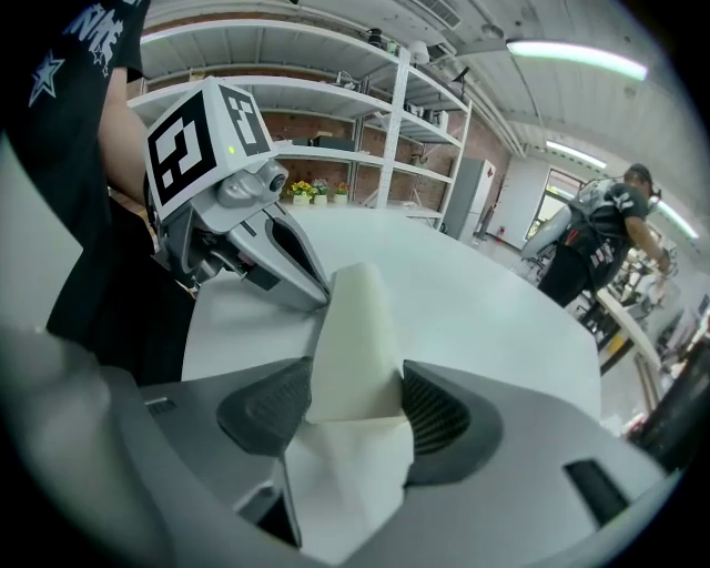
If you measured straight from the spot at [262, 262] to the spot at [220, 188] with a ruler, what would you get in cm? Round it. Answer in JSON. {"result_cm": 6}
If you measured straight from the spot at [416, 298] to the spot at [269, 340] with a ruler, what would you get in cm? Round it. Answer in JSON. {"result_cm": 18}
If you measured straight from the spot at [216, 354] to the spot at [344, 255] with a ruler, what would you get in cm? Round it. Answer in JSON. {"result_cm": 23}
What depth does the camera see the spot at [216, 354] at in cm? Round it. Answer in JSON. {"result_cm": 12}
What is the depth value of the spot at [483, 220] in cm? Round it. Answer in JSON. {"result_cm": 358}
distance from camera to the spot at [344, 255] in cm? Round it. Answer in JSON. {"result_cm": 29}
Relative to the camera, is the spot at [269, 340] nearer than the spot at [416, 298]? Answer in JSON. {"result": true}
